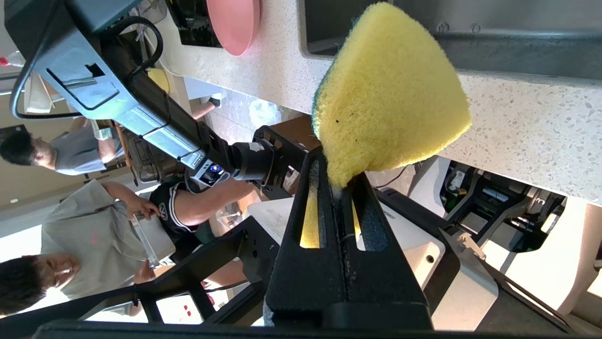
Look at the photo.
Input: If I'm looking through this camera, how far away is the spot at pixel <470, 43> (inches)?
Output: 17.2in.
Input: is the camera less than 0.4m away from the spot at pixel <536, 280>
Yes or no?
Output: No.
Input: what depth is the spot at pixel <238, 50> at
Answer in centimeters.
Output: 63.6cm.
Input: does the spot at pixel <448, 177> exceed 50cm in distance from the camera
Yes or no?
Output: Yes.
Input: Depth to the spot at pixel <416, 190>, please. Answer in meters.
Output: 1.219m.
